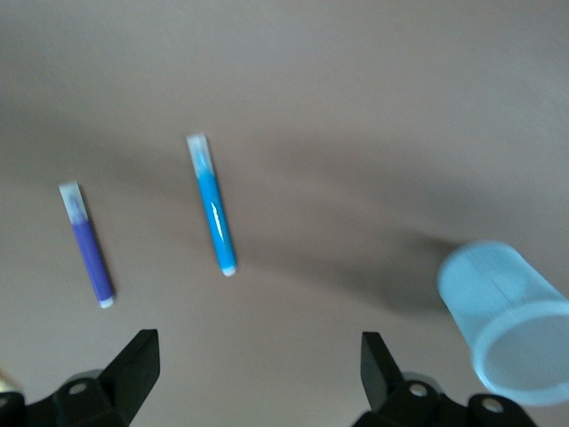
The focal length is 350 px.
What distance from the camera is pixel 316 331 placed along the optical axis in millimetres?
363

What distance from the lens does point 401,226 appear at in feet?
1.021

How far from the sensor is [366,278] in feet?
1.097

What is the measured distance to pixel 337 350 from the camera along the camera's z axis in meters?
0.371

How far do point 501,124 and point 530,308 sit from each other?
14.2 centimetres

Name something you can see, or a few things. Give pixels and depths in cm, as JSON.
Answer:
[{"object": "blue marker", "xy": [212, 204], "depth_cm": 30.5}, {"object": "blue cup", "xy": [511, 325], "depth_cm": 23.5}]

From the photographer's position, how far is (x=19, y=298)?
37.5 centimetres

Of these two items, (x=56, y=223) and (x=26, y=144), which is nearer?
(x=26, y=144)

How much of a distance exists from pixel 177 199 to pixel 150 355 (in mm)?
195

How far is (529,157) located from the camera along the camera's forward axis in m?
0.280

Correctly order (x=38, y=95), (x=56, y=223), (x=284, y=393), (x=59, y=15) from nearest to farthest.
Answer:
1. (x=59, y=15)
2. (x=38, y=95)
3. (x=56, y=223)
4. (x=284, y=393)

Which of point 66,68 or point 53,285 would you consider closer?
point 66,68

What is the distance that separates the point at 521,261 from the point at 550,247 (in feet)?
0.157

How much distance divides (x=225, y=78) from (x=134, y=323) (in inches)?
10.91

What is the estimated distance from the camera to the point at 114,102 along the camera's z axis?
288 mm

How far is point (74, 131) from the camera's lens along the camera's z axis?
299mm

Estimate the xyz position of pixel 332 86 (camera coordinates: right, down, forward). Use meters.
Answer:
(0.036, -0.101, 0.271)

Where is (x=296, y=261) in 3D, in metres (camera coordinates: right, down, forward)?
(0.010, 0.044, 0.333)
